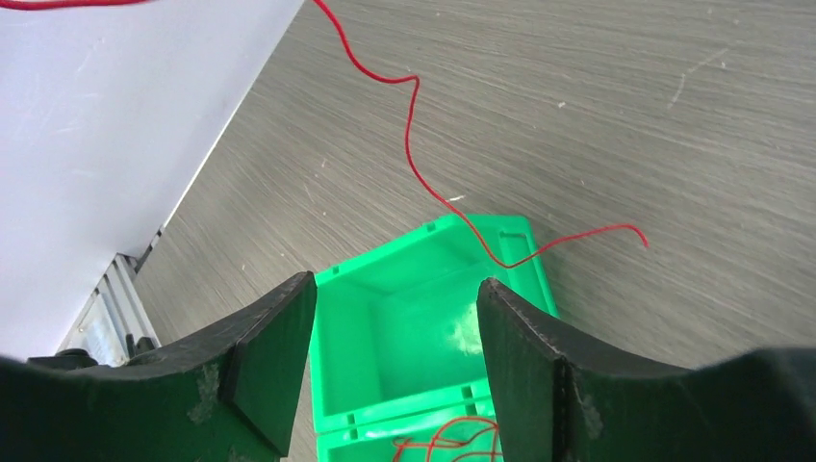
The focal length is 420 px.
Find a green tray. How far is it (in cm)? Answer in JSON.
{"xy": [397, 360], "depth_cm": 36.5}
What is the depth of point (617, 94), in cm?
33.2
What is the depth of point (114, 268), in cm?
71.3
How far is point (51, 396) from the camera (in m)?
0.043
